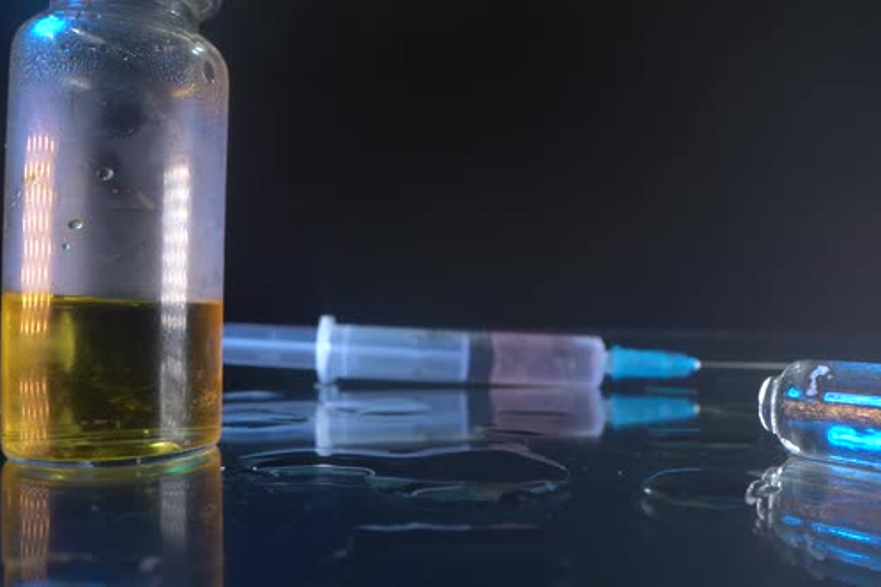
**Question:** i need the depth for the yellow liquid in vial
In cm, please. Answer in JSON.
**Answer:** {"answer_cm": 10.3}

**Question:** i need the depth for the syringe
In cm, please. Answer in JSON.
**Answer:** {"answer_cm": 18.7}

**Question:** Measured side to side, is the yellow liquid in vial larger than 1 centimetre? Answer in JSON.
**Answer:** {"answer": true}

